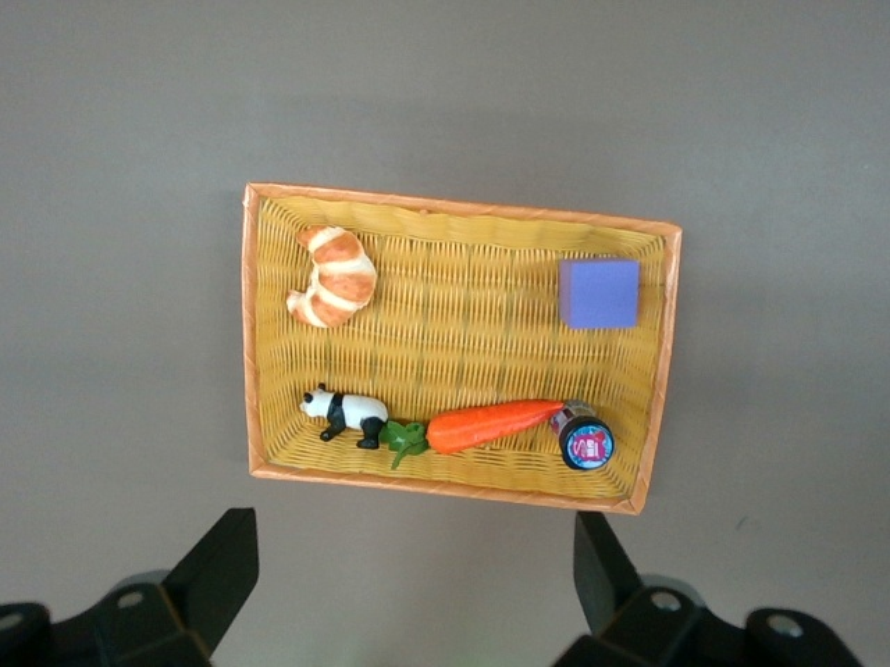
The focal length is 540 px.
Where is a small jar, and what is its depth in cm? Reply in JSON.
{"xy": [586, 437], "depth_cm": 49.1}
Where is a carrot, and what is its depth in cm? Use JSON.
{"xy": [467, 427], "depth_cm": 54.9}
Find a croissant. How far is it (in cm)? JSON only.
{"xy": [344, 274], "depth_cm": 50.1}
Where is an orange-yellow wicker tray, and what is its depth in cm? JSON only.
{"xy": [462, 330], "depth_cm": 55.9}
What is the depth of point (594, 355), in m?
0.558
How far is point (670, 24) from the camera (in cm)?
50.2
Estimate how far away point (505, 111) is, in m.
0.521
